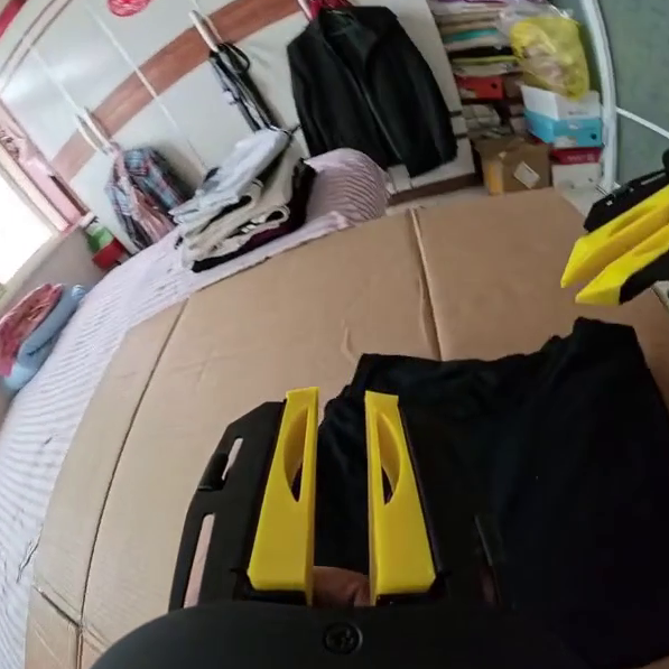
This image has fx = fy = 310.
**Question:** The point at (310, 291): more than 30 cm from the lens or not? Answer yes or no.
**Answer:** Yes

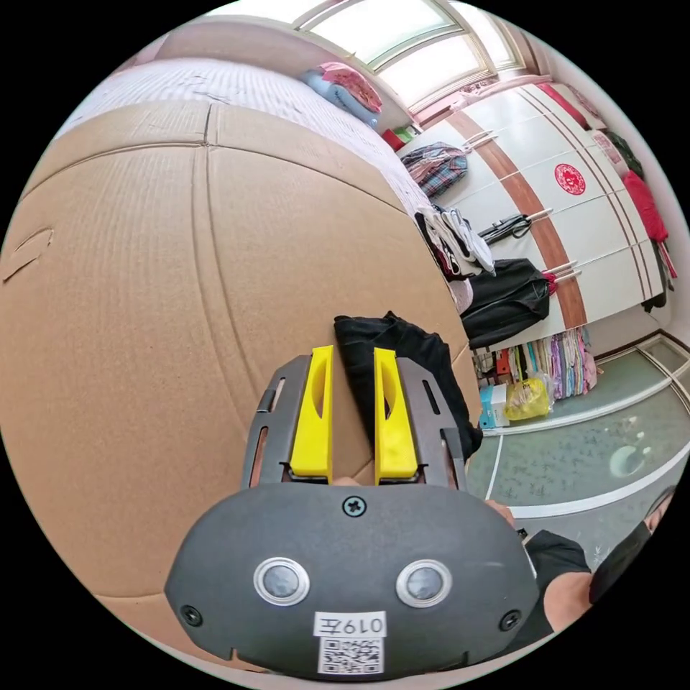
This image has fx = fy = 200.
**Question:** The point at (355, 290): more than 80 cm from the lens or not? Answer yes or no.
**Answer:** No

